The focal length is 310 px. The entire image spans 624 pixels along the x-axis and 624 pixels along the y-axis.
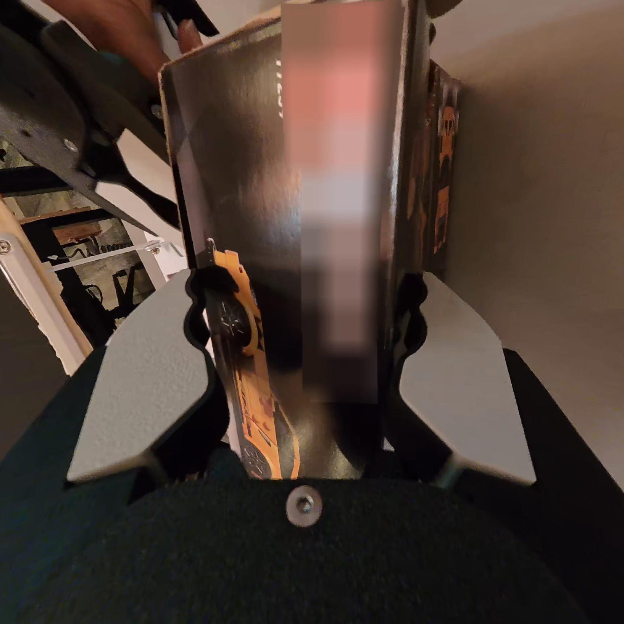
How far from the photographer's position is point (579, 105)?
0.138 meters

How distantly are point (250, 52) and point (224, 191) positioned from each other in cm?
3.8

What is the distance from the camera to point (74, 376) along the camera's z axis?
7.6cm

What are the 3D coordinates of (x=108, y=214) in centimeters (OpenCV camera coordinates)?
(-115.9, -56.5, 170.2)

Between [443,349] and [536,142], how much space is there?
141 millimetres

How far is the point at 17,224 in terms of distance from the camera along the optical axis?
26.6 cm

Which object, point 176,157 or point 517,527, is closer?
point 517,527

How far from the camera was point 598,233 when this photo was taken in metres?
0.156

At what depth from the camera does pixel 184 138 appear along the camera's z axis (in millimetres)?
103

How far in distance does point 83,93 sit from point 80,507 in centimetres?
14.0

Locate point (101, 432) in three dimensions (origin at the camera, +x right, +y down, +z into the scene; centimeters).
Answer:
(-4.3, 2.4, 6.4)

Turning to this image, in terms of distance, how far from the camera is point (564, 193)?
0.156 metres

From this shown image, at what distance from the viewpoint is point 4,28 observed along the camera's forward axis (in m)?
0.096

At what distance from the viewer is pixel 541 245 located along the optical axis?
0.172m

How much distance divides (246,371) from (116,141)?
115mm

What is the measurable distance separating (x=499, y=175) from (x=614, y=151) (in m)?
0.046

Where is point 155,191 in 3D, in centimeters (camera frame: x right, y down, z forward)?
(-7.9, -6.1, 14.9)

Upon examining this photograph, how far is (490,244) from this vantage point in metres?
0.186

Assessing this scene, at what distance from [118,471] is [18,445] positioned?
0.022m

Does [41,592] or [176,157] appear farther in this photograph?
[176,157]
